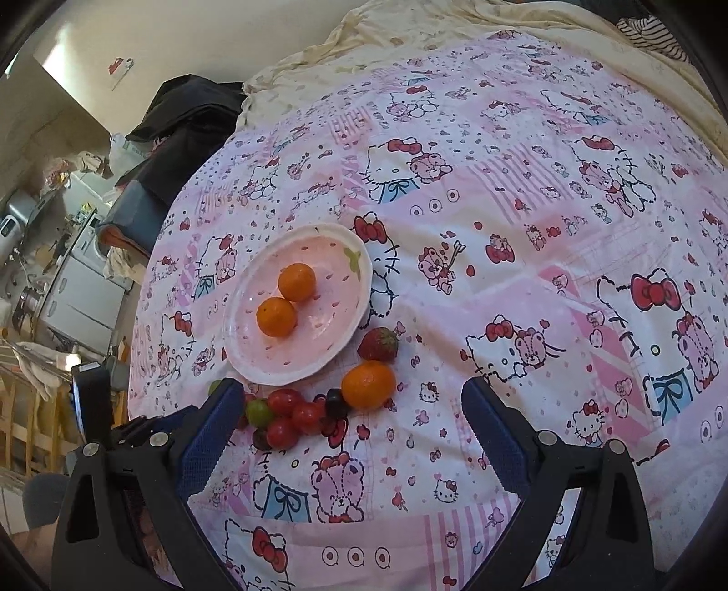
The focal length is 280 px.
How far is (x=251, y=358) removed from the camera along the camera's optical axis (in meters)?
0.299

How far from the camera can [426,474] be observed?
16.8cm

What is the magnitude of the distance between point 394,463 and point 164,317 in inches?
16.62

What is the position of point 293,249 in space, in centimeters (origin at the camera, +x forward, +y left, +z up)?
(35.6, 7.8, 6.8)

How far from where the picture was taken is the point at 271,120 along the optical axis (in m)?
0.757

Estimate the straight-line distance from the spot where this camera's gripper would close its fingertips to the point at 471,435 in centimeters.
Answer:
10.9

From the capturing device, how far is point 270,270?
361mm

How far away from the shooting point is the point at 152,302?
0.428 metres

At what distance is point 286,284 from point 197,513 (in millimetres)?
277

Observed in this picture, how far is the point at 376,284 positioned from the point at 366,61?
0.937m

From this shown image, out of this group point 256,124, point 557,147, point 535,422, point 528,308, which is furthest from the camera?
point 256,124

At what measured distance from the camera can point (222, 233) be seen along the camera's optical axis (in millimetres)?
460

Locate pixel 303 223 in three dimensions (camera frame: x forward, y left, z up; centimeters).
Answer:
(36.6, 6.7, 10.6)

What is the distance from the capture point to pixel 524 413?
156 millimetres

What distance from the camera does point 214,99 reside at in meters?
0.870

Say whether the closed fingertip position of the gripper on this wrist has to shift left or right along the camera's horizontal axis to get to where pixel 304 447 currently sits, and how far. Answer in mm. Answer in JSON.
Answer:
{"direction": "left", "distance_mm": 45}

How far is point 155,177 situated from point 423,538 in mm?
893

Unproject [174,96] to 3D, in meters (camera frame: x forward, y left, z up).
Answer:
(0.805, 0.797, 0.924)

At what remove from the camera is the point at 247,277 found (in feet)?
1.170

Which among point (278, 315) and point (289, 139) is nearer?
point (278, 315)

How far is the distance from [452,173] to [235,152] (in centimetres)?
61.7

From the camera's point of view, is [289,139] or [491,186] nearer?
[491,186]

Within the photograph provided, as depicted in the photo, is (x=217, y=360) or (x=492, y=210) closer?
(x=492, y=210)

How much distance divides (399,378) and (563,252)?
18.3cm

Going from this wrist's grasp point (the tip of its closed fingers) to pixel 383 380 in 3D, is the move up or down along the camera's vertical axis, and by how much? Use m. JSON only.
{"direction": "down", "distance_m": 0.024}

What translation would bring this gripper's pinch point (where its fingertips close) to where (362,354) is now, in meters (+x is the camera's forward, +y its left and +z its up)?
(0.111, -0.007, -0.009)

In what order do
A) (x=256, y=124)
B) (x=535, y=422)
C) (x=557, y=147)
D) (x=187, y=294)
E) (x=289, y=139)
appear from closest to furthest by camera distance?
(x=535, y=422)
(x=557, y=147)
(x=187, y=294)
(x=289, y=139)
(x=256, y=124)
